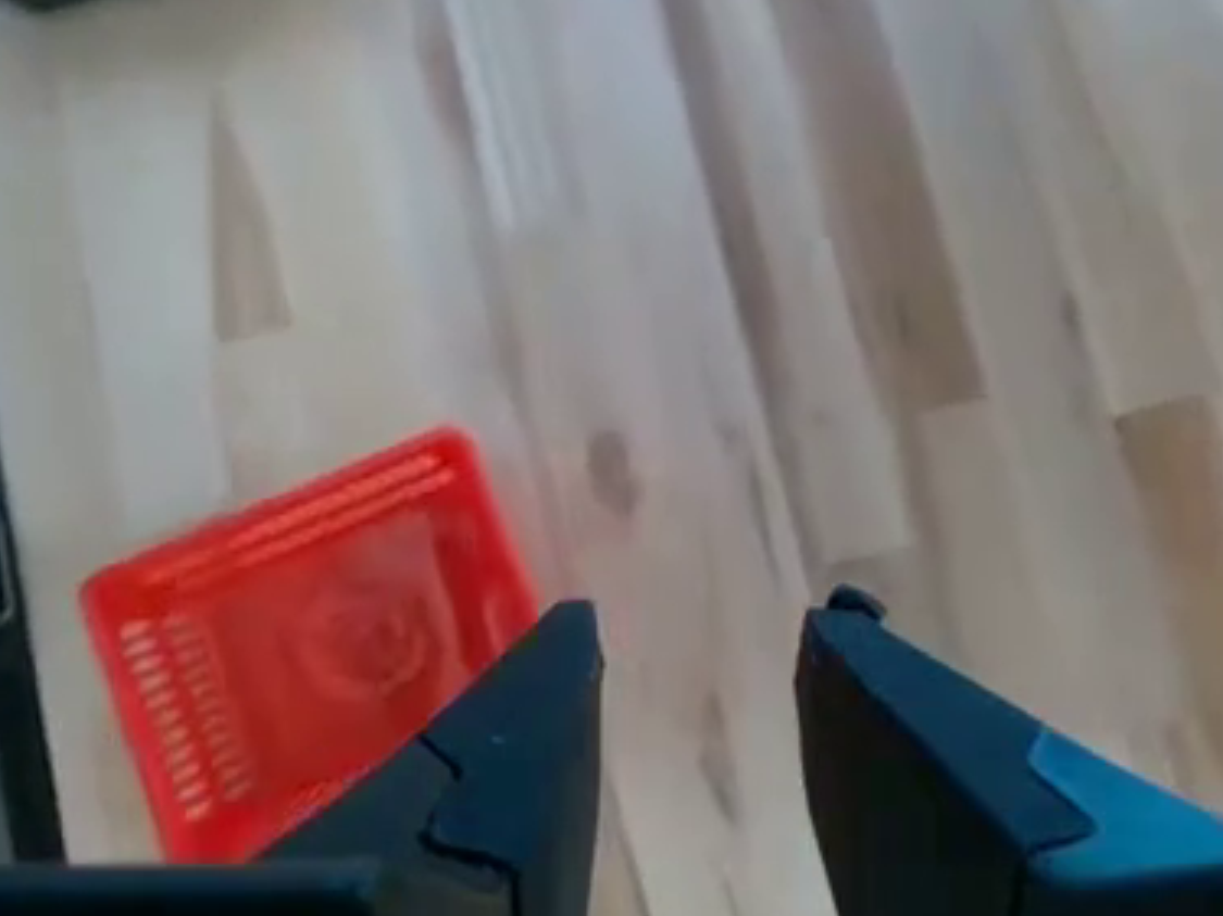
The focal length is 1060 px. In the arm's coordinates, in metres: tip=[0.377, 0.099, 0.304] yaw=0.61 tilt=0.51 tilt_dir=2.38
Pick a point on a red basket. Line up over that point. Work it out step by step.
Red basket: at (304, 624)
Going straight down, the gripper lands at: (714, 621)
Error right in the image ≈ -0.164 m
Error up in the image ≈ -0.002 m
Image right, in the arm's axes = (cos(yaw), sin(yaw)) = (cos(0.61), sin(0.61)) = (0.820, 0.573)
Image up, in the arm's axes = (-sin(yaw), cos(yaw)) = (-0.573, 0.820)
Move = error right × image right + error up × image up = -0.164 × (0.820, 0.573) + (-0.002) × (-0.573, 0.820) = (-0.133, -0.096) m
Goal = tip + move = (0.377, 0.099) + (-0.133, -0.096) = (0.244, 0.003) m
Distance to move = √((-0.133)² + (-0.096)²) = 0.164 m
Lined up before moving (within 0.02 m)? 0.164 ≥ 0.02, so no
